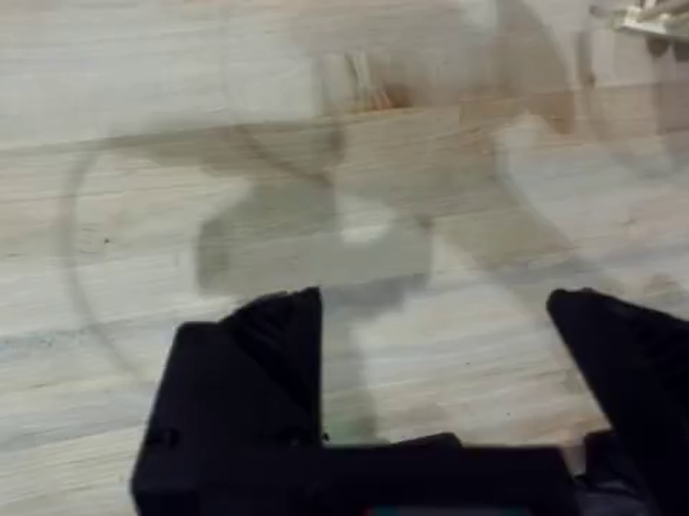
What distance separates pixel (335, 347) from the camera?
444 millimetres

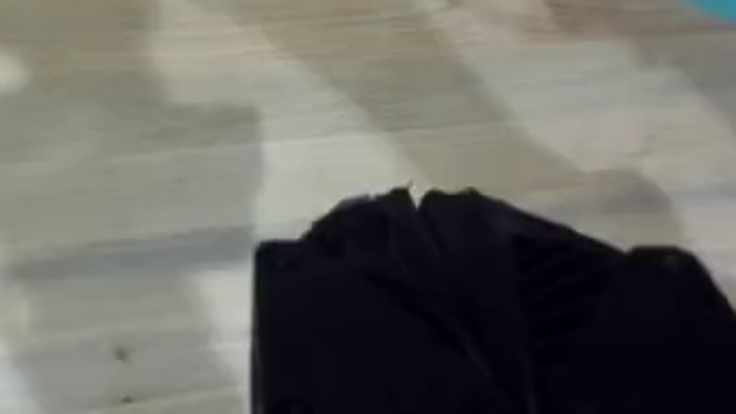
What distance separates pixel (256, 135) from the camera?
429 millimetres

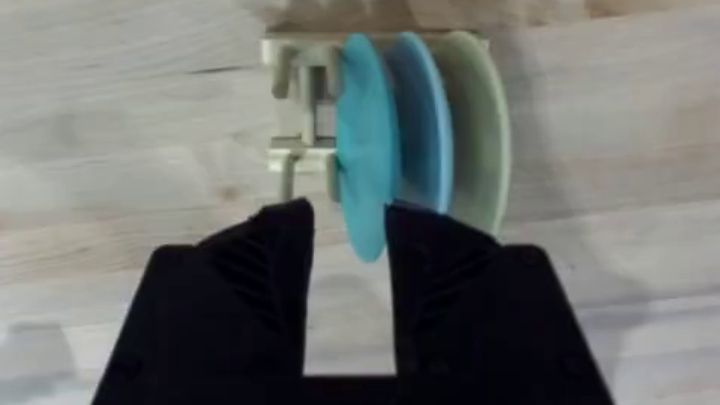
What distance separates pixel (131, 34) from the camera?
305 millimetres

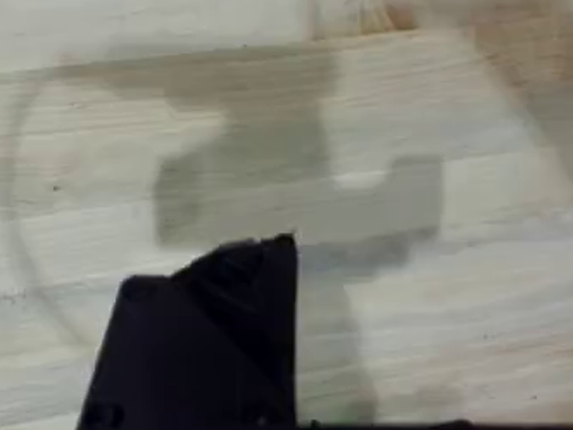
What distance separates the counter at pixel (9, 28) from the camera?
390 millimetres

